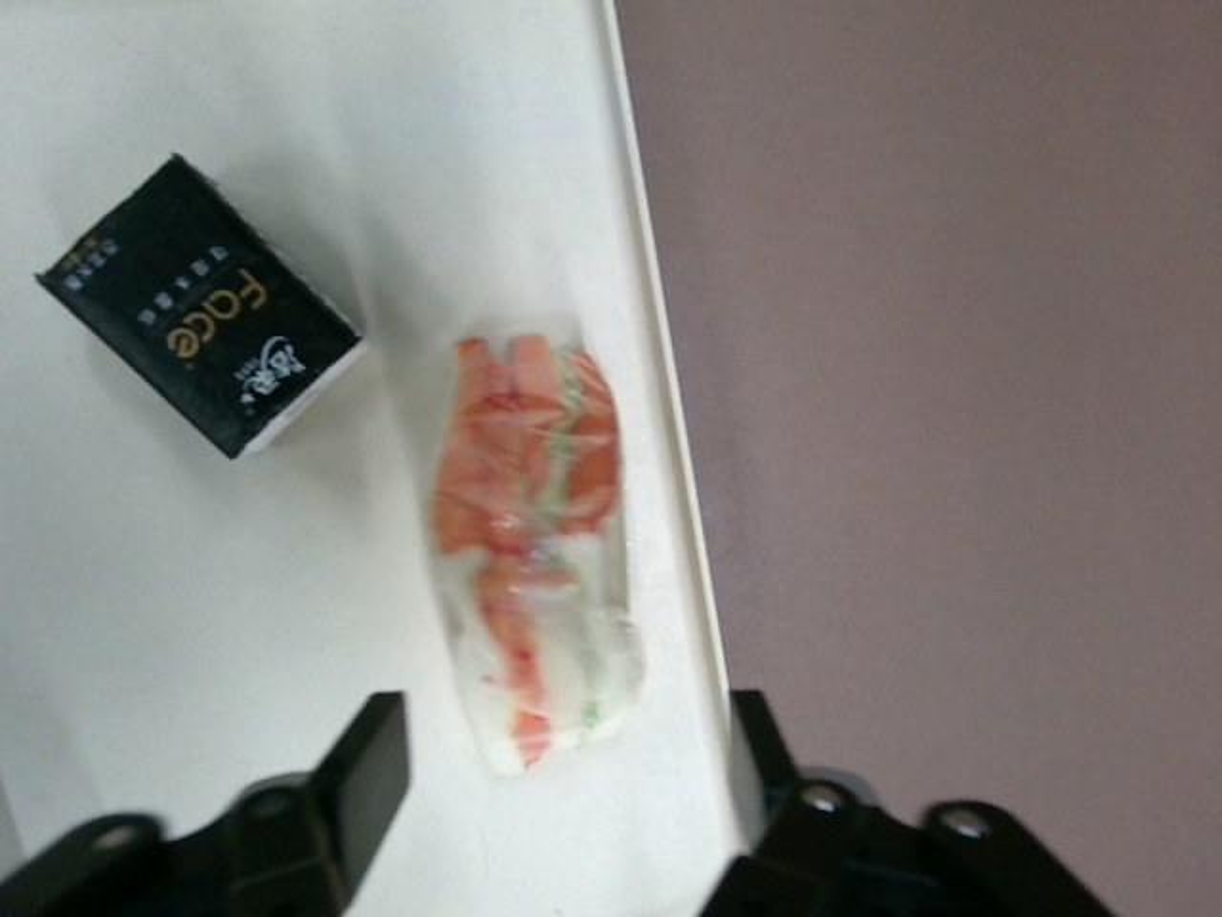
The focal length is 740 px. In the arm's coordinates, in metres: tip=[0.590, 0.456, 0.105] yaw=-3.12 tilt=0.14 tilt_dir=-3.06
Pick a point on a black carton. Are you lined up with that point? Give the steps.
Black carton: at (201, 308)
Going straight down, the gripper lands at: (554, 599)
Gap right in the picture ≈ -0.099 m
Gap up in the picture ≈ 0.092 m
Picture right, in the arm's axes = (cos(yaw), sin(yaw)) = (cos(-3.12), sin(-3.12)) = (-1.000, -0.022)
Picture up, in the arm's axes = (-sin(yaw), cos(yaw)) = (0.022, -1.000)
Move = gap right × picture right + gap up × picture up = -0.099 × (-1.000, -0.022) + 0.092 × (0.022, -1.000) = (0.101, -0.090) m
New position = tip + move = (0.590, 0.456) + (0.101, -0.090) = (0.691, 0.366) m
Distance to move = √(0.101² + (-0.090)²) = 0.135 m
Lined up (within 0.02 m)? 0.135 ≥ 0.02, so no
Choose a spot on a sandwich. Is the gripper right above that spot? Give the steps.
Sandwich: at (531, 551)
Going straight down, the gripper lands at: (554, 599)
Gap right in the picture ≈ -0.007 m
Gap up in the picture ≈ 0.016 m
Picture right, in the arm's axes = (cos(yaw), sin(yaw)) = (cos(-3.12), sin(-3.12)) = (-1.000, -0.022)
Picture up, in the arm's axes = (-sin(yaw), cos(yaw)) = (0.022, -1.000)
Move = gap right × picture right + gap up × picture up = -0.007 × (-1.000, -0.022) + 0.016 × (0.022, -1.000) = (0.007, -0.016) m
New position = tip + move = (0.590, 0.456) + (0.007, -0.016) = (0.597, 0.440) m
Distance to move = √(0.007² + (-0.016)²) = 0.017 m
Lined up (within 0.02 m)? 0.017 < 0.02, so yes
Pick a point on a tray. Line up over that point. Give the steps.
Tray: at (287, 631)
Going straight down, the gripper lands at: (554, 599)
Gap right in the picture ≈ -0.091 m
Gap up in the picture ≈ -0.015 m
Picture right, in the arm's axes = (cos(yaw), sin(yaw)) = (cos(-3.12), sin(-3.12)) = (-1.000, -0.022)
Picture up, in the arm's axes = (-sin(yaw), cos(yaw)) = (0.022, -1.000)
Move = gap right × picture right + gap up × picture up = -0.091 × (-1.000, -0.022) + (-0.015) × (0.022, -1.000) = (0.091, 0.017) m
New position = tip + move = (0.590, 0.456) + (0.091, 0.017) = (0.681, 0.473) m
Distance to move = √(0.091² + 0.017²) = 0.093 m
Lined up to begin with (within 0.02 m)? 0.093 ≥ 0.02, so no
